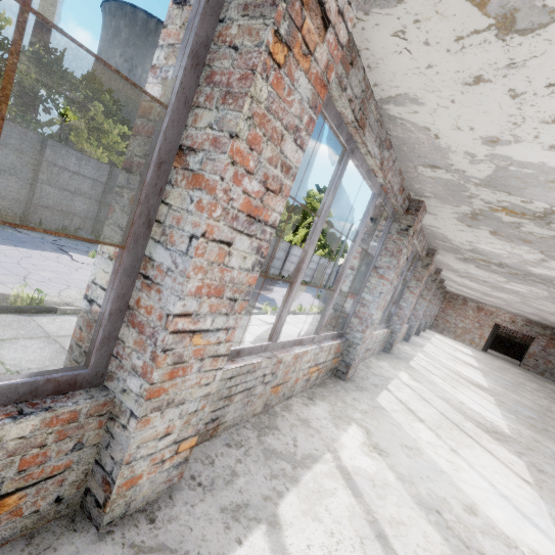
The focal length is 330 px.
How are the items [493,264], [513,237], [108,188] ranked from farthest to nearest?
[108,188] > [493,264] > [513,237]

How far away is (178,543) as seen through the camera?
173 centimetres

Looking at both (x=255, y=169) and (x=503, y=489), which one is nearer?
(x=255, y=169)

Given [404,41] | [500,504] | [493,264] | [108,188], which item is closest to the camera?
[404,41]

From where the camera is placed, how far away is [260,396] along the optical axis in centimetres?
326

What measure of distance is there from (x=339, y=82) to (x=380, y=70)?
41 cm

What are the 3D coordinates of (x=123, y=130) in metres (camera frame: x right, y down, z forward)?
(-9.79, -9.23, 20.70)

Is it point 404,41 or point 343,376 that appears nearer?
point 404,41

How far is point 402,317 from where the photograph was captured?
9.49 m

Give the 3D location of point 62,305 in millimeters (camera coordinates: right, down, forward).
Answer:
(-4872, 638, 7144)

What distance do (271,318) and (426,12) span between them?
12551 mm

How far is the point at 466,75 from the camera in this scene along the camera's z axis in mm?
2285

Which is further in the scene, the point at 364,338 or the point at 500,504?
the point at 364,338

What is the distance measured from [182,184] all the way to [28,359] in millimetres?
4934

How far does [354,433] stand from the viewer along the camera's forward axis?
383cm

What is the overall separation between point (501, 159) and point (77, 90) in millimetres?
21551

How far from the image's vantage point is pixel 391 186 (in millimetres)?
4303

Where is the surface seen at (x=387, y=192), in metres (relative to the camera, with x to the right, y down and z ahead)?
(1.44, -1.10, 4.47)

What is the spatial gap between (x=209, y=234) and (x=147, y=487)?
1.54m

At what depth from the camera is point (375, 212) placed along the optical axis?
5.64m

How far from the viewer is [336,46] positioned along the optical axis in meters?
1.84

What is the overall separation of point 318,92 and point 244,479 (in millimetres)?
2646

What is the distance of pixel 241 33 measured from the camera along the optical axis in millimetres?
1471
